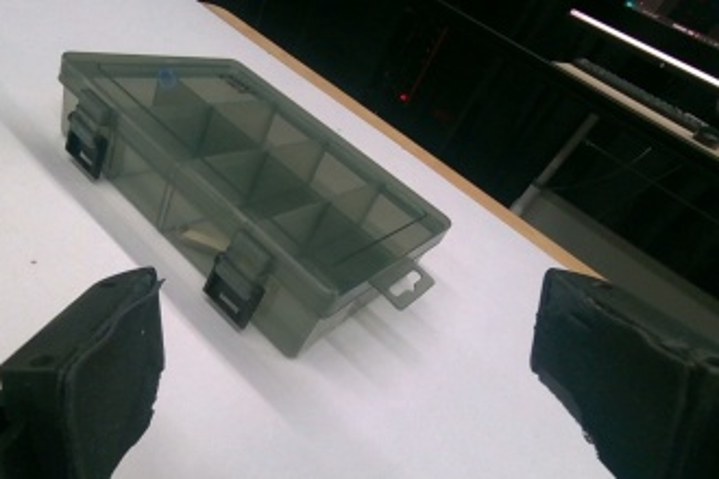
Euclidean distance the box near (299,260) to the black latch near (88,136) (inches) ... 5.2
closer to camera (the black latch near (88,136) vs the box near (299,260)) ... box
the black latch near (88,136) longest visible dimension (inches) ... 1.6
